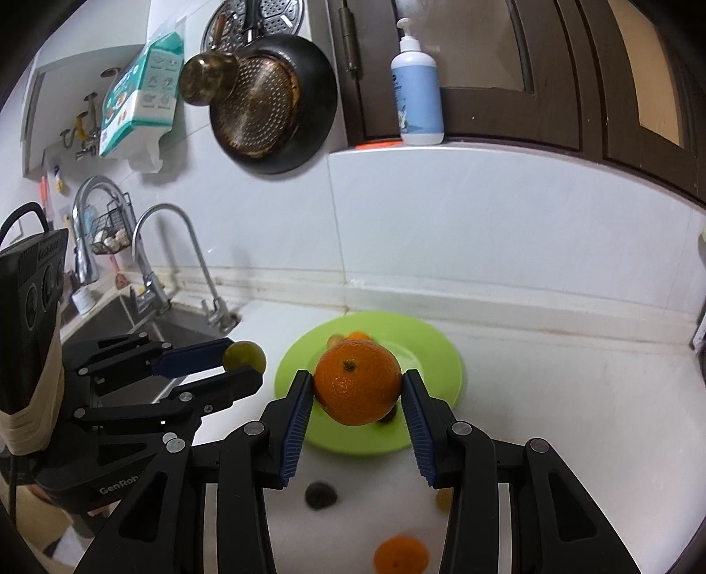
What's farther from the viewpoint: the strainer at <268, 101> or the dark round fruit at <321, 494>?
the strainer
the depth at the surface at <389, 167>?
Its depth is about 0.316 metres.
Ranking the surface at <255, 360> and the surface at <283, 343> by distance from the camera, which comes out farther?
The surface at <283, 343>.
